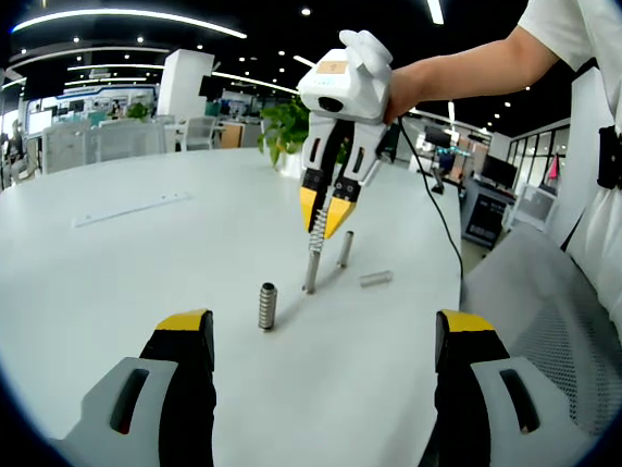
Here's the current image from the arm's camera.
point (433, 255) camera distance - 43.2 cm
